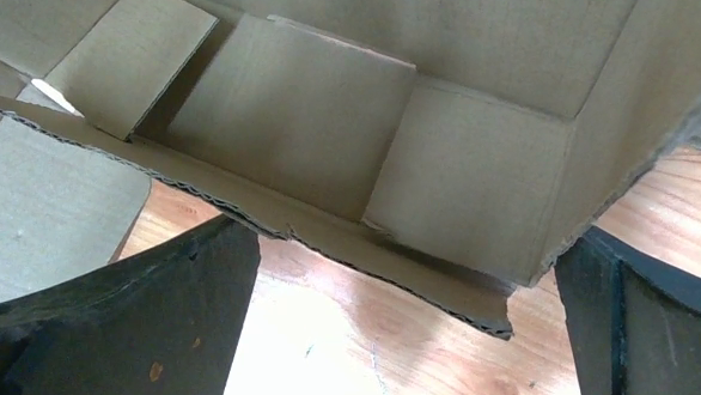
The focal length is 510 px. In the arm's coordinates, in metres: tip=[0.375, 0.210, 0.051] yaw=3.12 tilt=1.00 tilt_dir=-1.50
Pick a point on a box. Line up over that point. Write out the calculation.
Box: at (400, 59)
Spot straight below the gripper: (405, 220)
Error right in the picture ≈ -0.002 m
Error up in the picture ≈ 0.049 m
Picture right, in the arm's axes = (cos(yaw), sin(yaw)) = (cos(3.12), sin(3.12)) = (-1.000, 0.022)
Picture up, in the arm's axes = (-sin(yaw), cos(yaw)) = (-0.022, -1.000)
Move = error right · picture right + error up · picture up = -0.002 · (-1.000, 0.022) + 0.049 · (-0.022, -1.000) = (0.001, -0.049) m
New position = tip + move = (0.375, 0.210) + (0.001, -0.049) = (0.376, 0.161) m
Distance to move = √(0.001² + (-0.049)²) = 0.049 m
Lined up before the move (within 0.02 m)? 0.049 ≥ 0.02, so no
